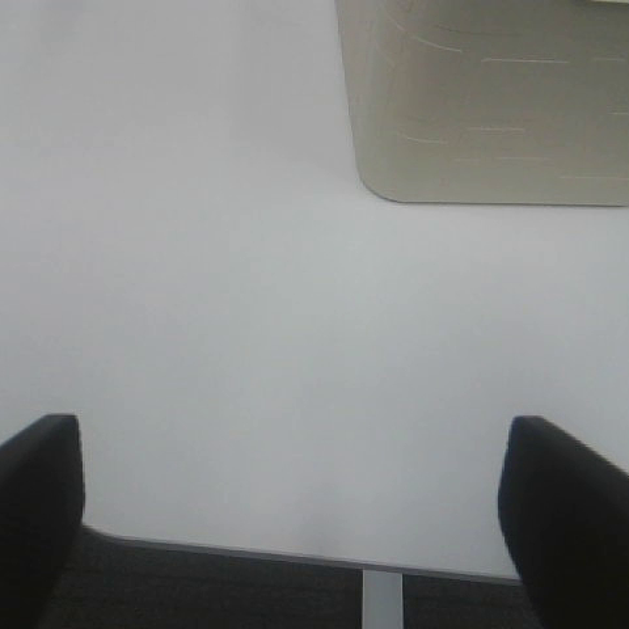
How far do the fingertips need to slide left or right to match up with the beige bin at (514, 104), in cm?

About 13.0 cm right.

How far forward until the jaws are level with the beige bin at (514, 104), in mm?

The beige bin at (514, 104): 280 mm.

